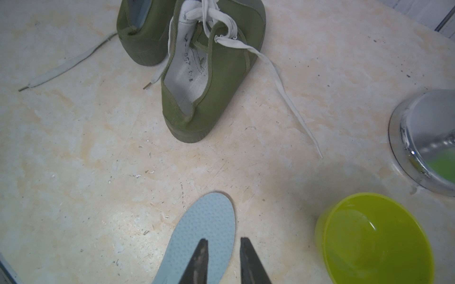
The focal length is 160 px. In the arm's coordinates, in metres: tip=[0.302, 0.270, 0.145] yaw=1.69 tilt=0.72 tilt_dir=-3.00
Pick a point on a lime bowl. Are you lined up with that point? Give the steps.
Lime bowl: at (374, 238)
Spot straight below the gripper: (228, 214)
Error right in the picture ~ 0.188 m
Error up in the picture ~ -0.025 m
Picture right, in the arm's axes = (cos(yaw), sin(yaw)) = (cos(1.69), sin(1.69)) = (-0.119, 0.993)
Picture up, in the arm's axes = (-sin(yaw), cos(yaw)) = (-0.993, -0.119)
Move = error right * picture right + error up * picture up = 0.188 * (-0.119, 0.993) + (-0.025) * (-0.993, -0.119) = (0.002, 0.190) m
Target = tip + move = (0.302, 0.270) + (0.002, 0.190) = (0.304, 0.460) m
Distance to move = sqrt(0.002**2 + 0.190**2) = 0.190 m
Lined up (within 0.02 m)? 0.190 >= 0.02, so no
